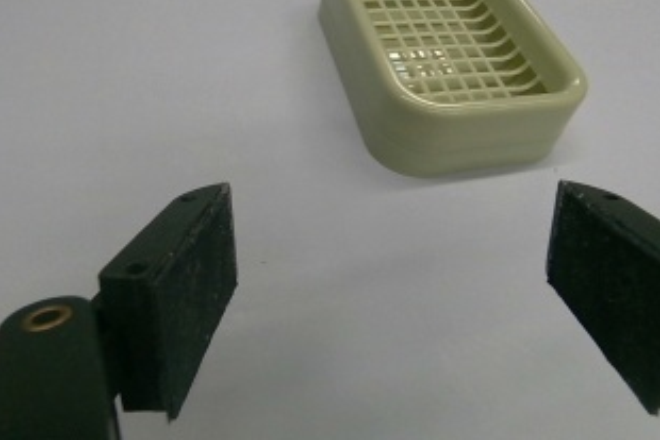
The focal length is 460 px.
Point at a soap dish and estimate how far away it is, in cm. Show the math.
Pixel: (463, 75)
Opposite edges: (345, 85), (537, 14)
Size in pixels = sqrt((537 - 345)**2 + (85 - 14)**2) = 205 px
Actual size ~ 9.2 cm
Distance = focal length * actual size / size in pixels = 460 * 9.2 / 205 = 20.6 cm
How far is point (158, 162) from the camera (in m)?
0.169
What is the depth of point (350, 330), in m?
0.141
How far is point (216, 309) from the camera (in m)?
0.089
